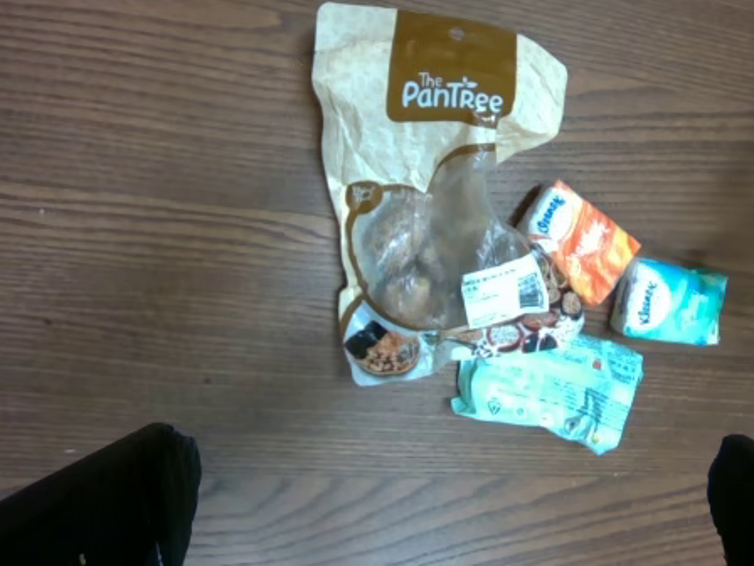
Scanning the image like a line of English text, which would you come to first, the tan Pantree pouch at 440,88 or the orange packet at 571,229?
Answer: the tan Pantree pouch
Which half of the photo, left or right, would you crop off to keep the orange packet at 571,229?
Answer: left
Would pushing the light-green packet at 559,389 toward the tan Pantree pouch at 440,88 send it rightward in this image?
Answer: no
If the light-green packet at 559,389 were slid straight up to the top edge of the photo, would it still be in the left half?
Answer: no
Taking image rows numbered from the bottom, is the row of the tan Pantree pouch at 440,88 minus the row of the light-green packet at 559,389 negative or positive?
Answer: positive
